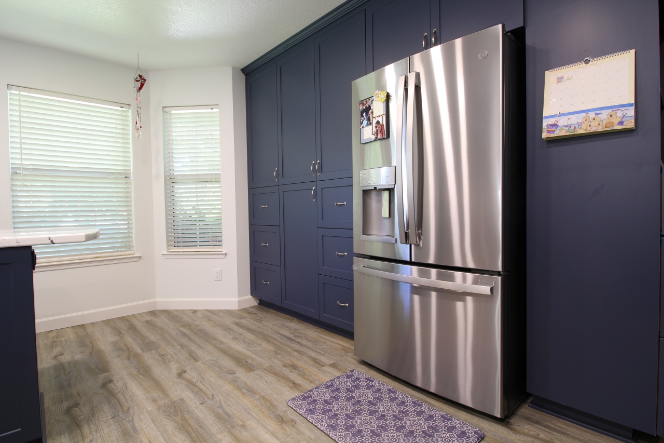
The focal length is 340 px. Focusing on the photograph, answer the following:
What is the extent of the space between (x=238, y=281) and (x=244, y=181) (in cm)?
104

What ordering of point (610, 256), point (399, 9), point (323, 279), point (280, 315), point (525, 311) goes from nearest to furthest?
point (610, 256) < point (525, 311) < point (399, 9) < point (323, 279) < point (280, 315)

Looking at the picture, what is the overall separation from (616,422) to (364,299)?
3.98 feet

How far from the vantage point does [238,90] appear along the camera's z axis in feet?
11.5

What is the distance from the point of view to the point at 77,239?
140 cm

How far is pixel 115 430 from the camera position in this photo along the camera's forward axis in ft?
5.02

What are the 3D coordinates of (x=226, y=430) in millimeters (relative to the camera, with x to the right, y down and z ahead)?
(-468, 927, 1502)

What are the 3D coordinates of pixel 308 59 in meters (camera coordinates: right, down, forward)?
(-0.19, -1.33, 2.78)

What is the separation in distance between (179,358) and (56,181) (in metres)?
2.02

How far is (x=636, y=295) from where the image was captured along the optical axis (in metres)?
1.31

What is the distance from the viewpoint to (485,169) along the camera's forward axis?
4.85 ft

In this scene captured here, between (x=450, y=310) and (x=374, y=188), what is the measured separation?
2.52 feet

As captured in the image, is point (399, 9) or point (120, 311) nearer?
point (399, 9)

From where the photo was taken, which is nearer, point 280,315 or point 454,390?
point 454,390

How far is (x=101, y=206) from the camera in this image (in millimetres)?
3203

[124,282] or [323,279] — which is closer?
[323,279]

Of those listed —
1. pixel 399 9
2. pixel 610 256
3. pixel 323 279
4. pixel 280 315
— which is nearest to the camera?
pixel 610 256

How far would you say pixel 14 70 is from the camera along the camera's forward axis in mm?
2785

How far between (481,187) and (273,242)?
2169mm

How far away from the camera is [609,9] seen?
133 cm

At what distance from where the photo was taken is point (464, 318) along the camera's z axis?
5.04 ft

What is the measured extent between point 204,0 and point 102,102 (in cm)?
164

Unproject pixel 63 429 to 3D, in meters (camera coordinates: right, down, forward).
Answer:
(-1.22, 0.94, 1.54)
